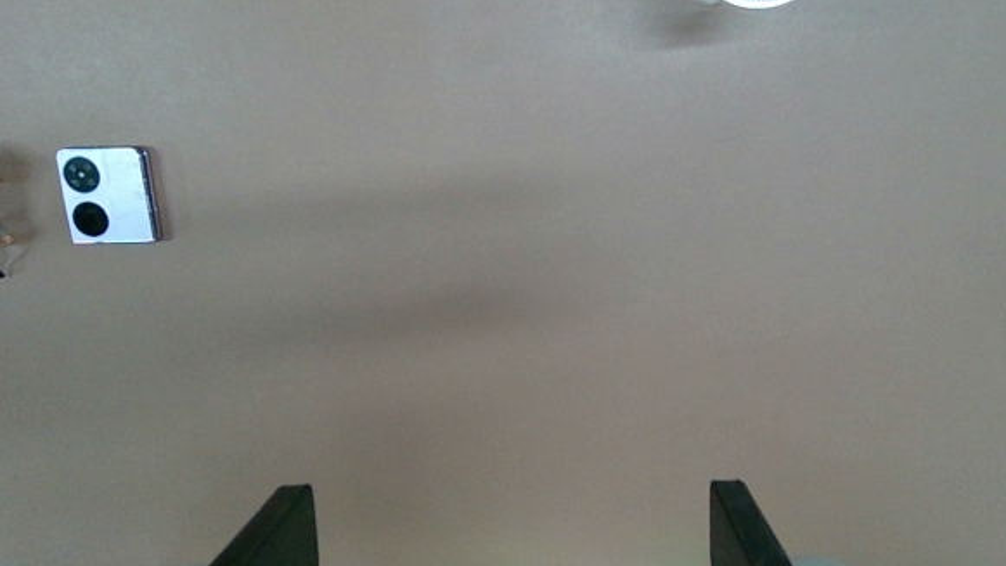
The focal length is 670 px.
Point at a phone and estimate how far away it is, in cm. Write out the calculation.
Location: (109, 199)
Edges: (101, 148), (116, 243)
Size in the image = √((116 - 101)² + (243 - 148)²) = 96 px
True size ≈ 8.6 cm
Distance from the camera = focal length × true size / size in the image = 670 × 8.6 / 96 = 60.0 cm
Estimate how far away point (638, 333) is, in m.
0.630
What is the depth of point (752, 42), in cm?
56.6
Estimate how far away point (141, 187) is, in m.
0.587
